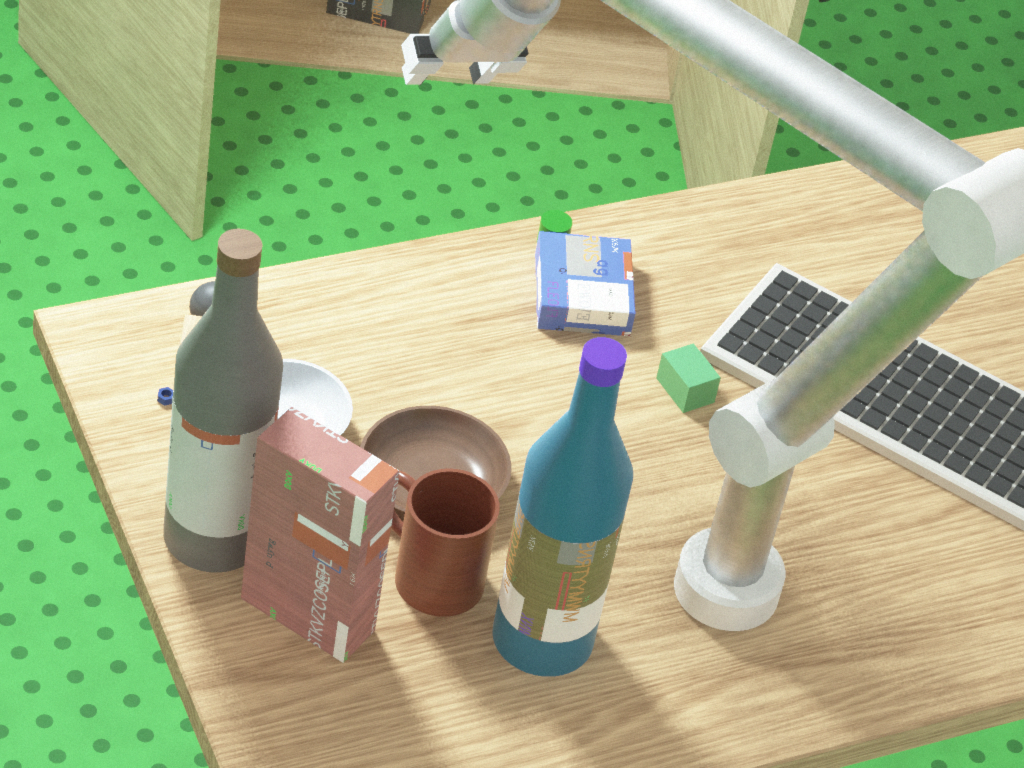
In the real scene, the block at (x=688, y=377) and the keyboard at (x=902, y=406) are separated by 0.18m, point to point.
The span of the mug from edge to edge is 0.07m.
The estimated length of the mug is 0.11m.
